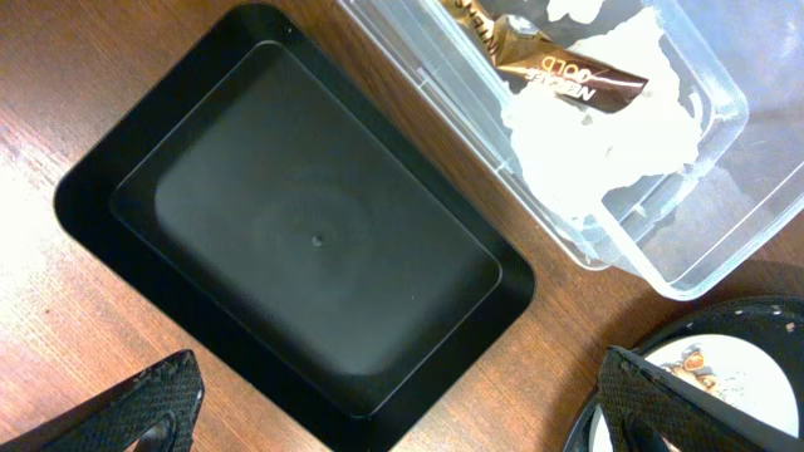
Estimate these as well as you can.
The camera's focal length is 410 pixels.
Operator: what length is the shallow black tray located at (255, 200)
Report lengths in cm.
Robot: 27.5 cm
Operator: Let's figure out how wide the shallow black tray located at (255, 200) is. Report lengths in cm.
Robot: 19.3 cm
Operator: How far is the shallow black tray located at (255, 200) from where the picture was taken, in cm?
Robot: 29.1 cm
